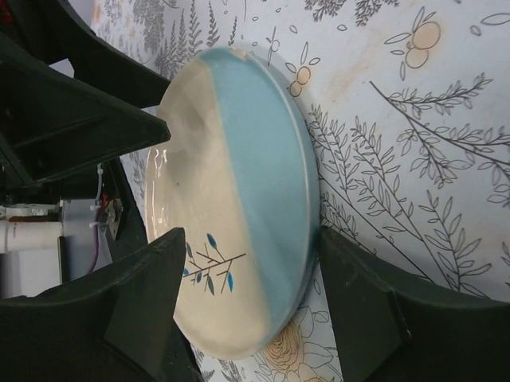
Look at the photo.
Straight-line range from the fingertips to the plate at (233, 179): 61 mm.
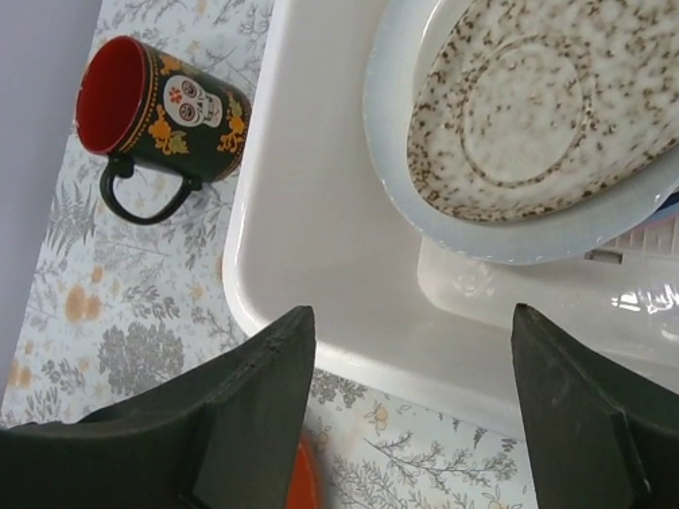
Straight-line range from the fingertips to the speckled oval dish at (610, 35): 144 mm.
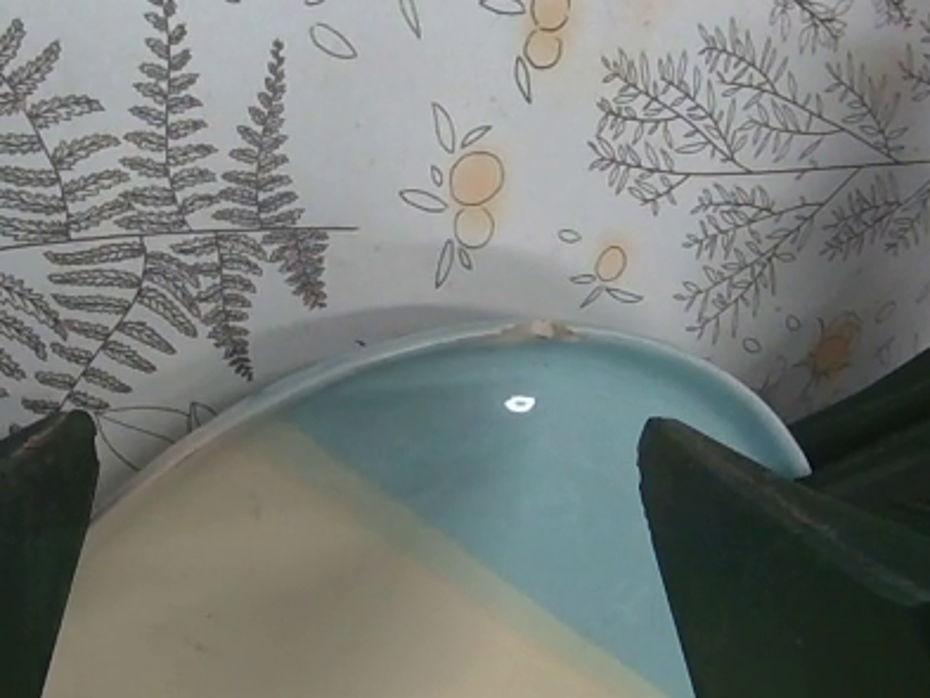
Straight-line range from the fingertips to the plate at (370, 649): 62 mm.
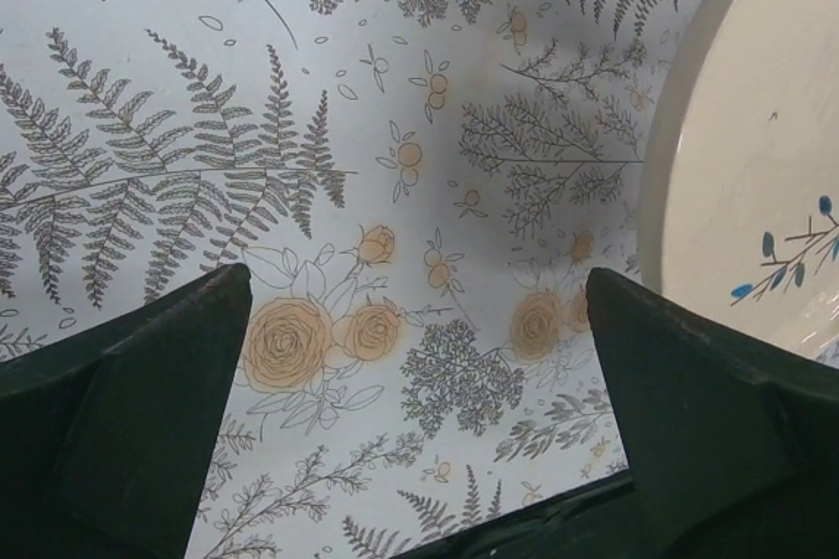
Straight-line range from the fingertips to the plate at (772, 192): 147 mm.
